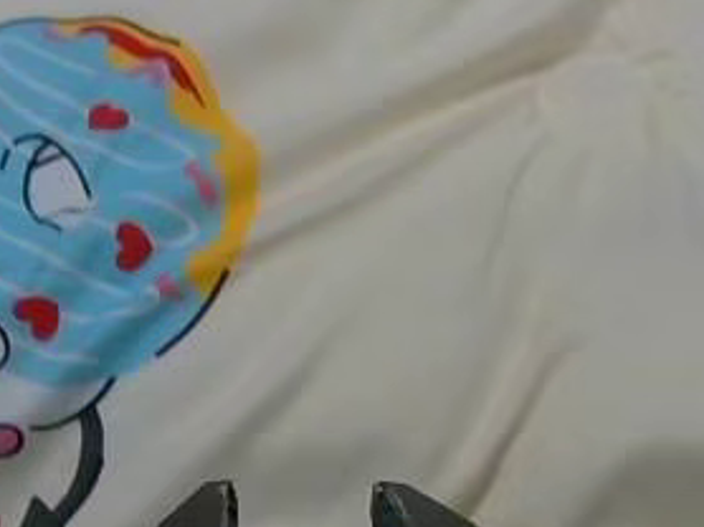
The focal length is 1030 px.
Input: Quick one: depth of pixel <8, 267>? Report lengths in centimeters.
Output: Roughly 31.5 cm.
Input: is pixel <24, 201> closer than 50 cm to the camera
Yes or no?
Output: Yes.
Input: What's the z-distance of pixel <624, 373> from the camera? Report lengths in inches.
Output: Roughly 12.4 in.
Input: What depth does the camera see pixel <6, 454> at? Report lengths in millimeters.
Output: Roughly 296 mm.
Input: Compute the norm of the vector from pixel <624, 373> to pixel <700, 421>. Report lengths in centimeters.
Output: Roughly 2.4 cm.
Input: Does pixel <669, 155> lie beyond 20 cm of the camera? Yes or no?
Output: Yes.
